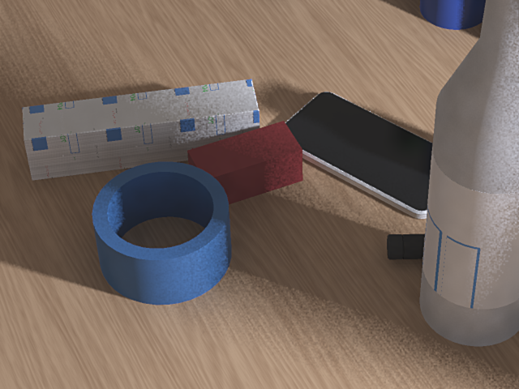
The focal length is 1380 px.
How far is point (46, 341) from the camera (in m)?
0.966
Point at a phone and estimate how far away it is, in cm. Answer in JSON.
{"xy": [365, 151], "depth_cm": 107.9}
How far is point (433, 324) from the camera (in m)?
0.960
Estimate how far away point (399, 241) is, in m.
0.999
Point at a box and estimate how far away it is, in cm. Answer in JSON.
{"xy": [135, 127], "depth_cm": 105.5}
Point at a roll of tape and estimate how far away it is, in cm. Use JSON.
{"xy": [158, 200], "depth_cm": 103.4}
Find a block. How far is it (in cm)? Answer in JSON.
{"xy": [252, 161], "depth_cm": 103.8}
